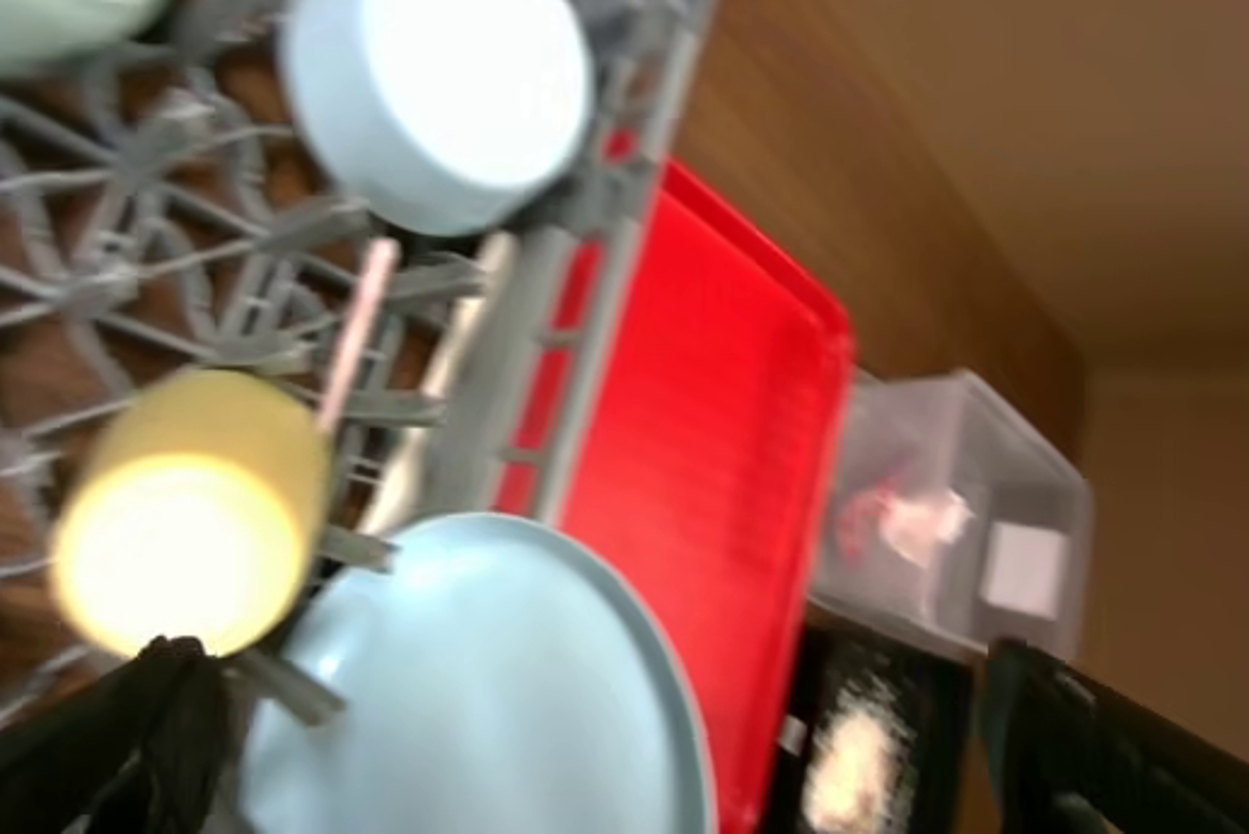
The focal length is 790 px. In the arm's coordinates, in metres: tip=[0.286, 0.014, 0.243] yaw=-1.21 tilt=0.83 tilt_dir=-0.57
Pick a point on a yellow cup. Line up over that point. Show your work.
Yellow cup: at (184, 533)
Spot straight below the gripper: (237, 529)
Error right in the picture ≈ -0.012 m
Error up in the picture ≈ 0.000 m
Picture right, in the arm's axes = (cos(yaw), sin(yaw)) = (cos(-1.21), sin(-1.21)) = (0.353, -0.936)
Picture up, in the arm's axes = (-sin(yaw), cos(yaw)) = (0.936, 0.353)
Move = error right * picture right + error up * picture up = -0.012 * (0.353, -0.936) + 0.000 * (0.936, 0.353) = (-0.004, 0.011) m
Goal = tip + move = (0.286, 0.014) + (-0.004, 0.011) = (0.282, 0.025) m
Distance to move = sqrt((-0.004)^2 + 0.011^2) = 0.012 m
Lined up before the move (within 0.02 m)? 0.012 < 0.02, so yes
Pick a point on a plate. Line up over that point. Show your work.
Plate: at (518, 728)
Spot straight below the gripper: (237, 529)
Error right in the picture ≈ 0.095 m
Error up in the picture ≈ -0.080 m
Picture right, in the arm's axes = (cos(yaw), sin(yaw)) = (cos(-1.21), sin(-1.21)) = (0.353, -0.936)
Picture up, in the arm's axes = (-sin(yaw), cos(yaw)) = (0.936, 0.353)
Move = error right * picture right + error up * picture up = 0.095 * (0.353, -0.936) + (-0.080) * (0.936, 0.353) = (-0.041, -0.117) m
Goal = tip + move = (0.286, 0.014) + (-0.041, -0.117) = (0.245, -0.103) m
Distance to move = sqrt((-0.041)^2 + (-0.117)^2) = 0.124 m
Lined up before the move (within 0.02 m)? 0.124 >= 0.02, so no
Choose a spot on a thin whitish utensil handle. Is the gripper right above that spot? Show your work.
Thin whitish utensil handle: at (385, 250)
Spot straight below the gripper: (237, 529)
Error right in the picture ≈ 0.081 m
Error up in the picture ≈ 0.095 m
Picture right, in the arm's axes = (cos(yaw), sin(yaw)) = (cos(-1.21), sin(-1.21)) = (0.353, -0.936)
Picture up, in the arm's axes = (-sin(yaw), cos(yaw)) = (0.936, 0.353)
Move = error right * picture right + error up * picture up = 0.081 * (0.353, -0.936) + 0.095 * (0.936, 0.353) = (0.118, -0.042) m
Goal = tip + move = (0.286, 0.014) + (0.118, -0.042) = (0.404, -0.028) m
Distance to move = sqrt(0.118^2 + (-0.042)^2) = 0.125 m
Lined up (within 0.02 m)? 0.125 >= 0.02, so no
